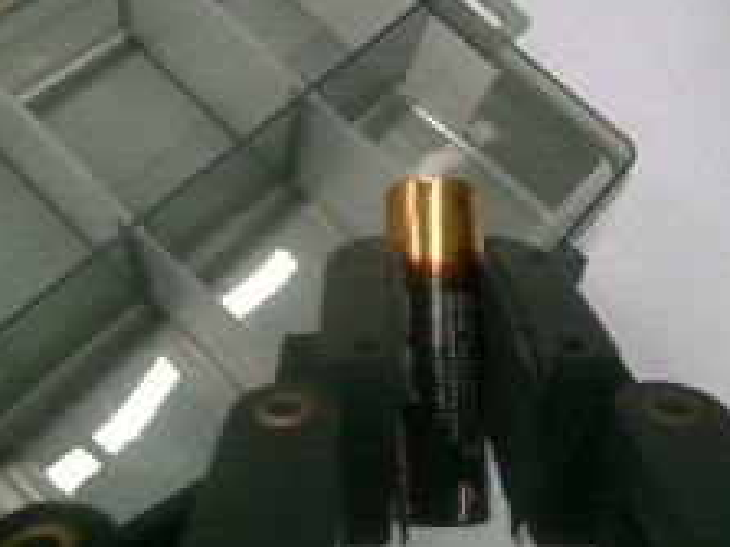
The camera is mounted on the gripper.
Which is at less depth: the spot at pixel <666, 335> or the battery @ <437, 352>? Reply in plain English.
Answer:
The battery @ <437, 352> is in front.
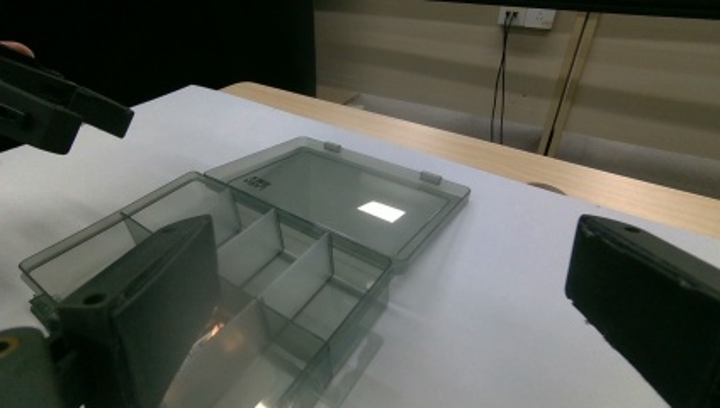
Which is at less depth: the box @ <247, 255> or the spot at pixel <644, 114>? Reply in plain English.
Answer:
The box @ <247, 255> is in front.
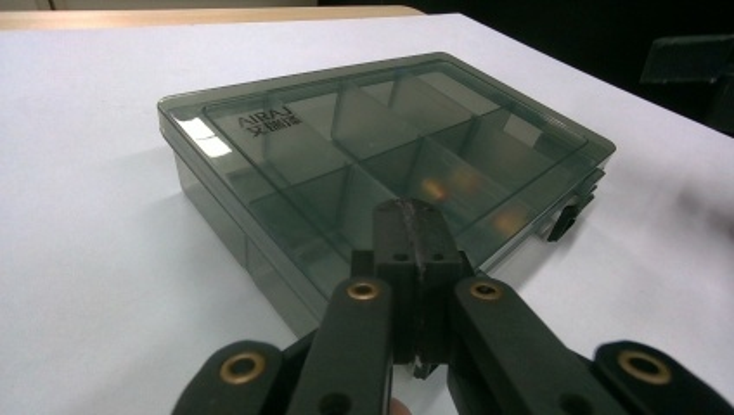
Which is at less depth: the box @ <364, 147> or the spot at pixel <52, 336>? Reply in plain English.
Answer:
The spot at pixel <52, 336> is in front.
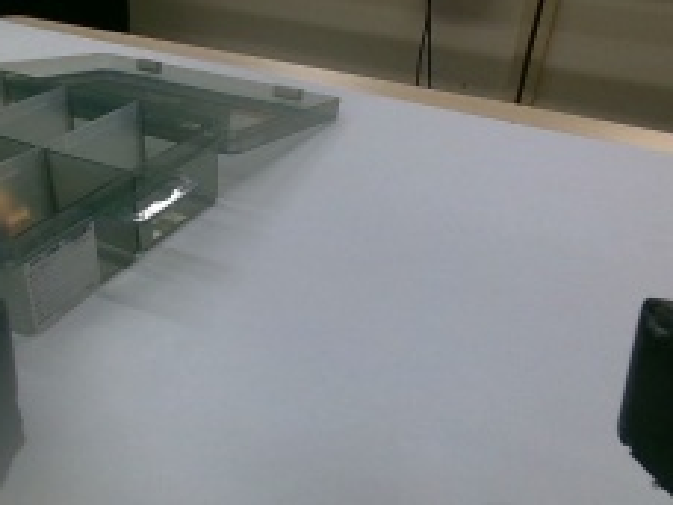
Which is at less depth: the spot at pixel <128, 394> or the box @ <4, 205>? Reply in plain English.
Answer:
The spot at pixel <128, 394> is in front.
